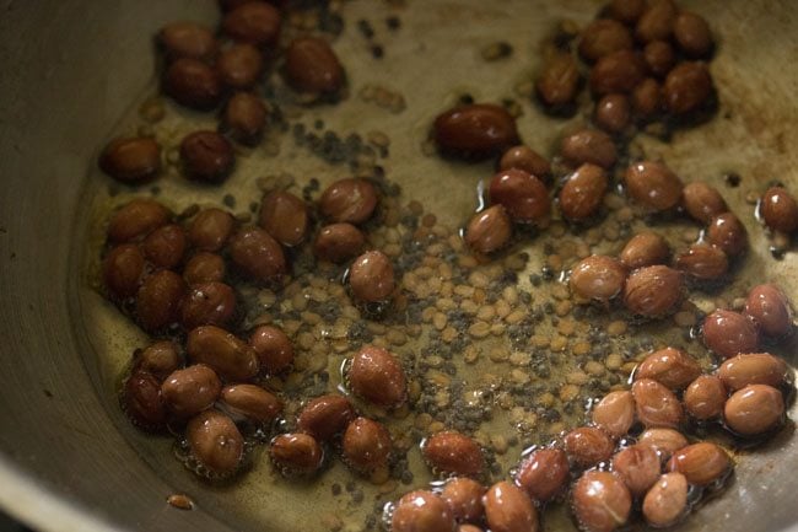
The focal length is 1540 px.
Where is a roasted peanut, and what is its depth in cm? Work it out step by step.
Position in the image: (475, 130)
Opposite edges: (435, 133), (515, 128)
Apparent span = sqrt((515 - 435)^2 + (133 - 128)^2) = 80 px
True span: about 1.5 cm
Distance = focal length * true span / apparent span = 1540 * 1.5 / 80 = 28.9 cm
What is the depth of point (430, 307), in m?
0.28
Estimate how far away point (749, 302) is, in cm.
27.0
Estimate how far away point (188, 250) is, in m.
0.28
